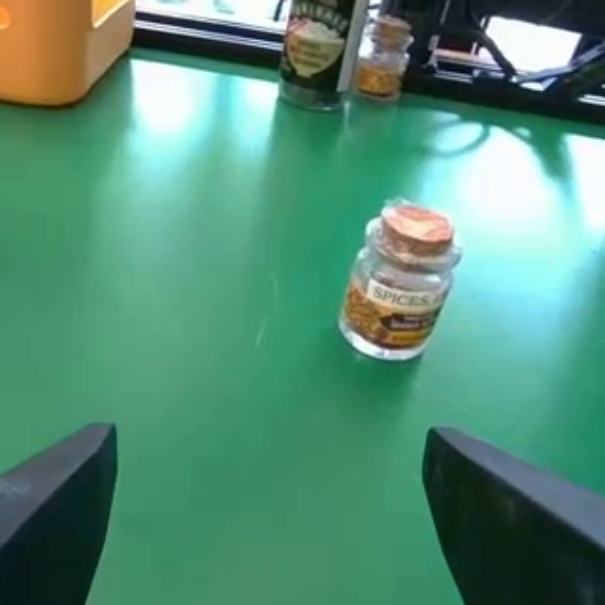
Q: In this picture, the tiny jar at pixel column 402, row 279 is left of the gripper or right?
A: right
Q: The tan lid at pixel column 419, row 227 is on the left or the right of the end effector?
A: right
Q: Given the gripper's current pointing direction, how far ahead of the fingertips is the tan lid at pixel column 419, row 227? (Unit: cm)
A: 14 cm
Q: Approach-axis distance from fingertips to the tiny jar at pixel column 402, row 279, please. (Unit: cm)
A: 14 cm
